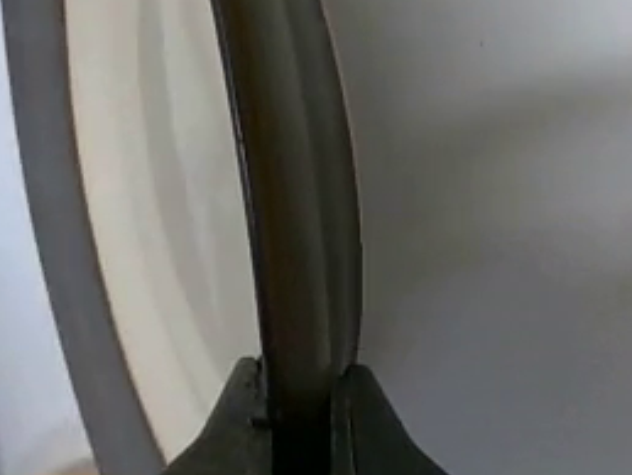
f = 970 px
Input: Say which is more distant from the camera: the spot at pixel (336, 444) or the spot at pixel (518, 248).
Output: the spot at pixel (518, 248)
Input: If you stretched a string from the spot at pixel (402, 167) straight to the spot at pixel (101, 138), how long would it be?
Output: 4in
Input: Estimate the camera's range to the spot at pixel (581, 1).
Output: 8in
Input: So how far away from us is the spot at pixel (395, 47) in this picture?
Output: 9in
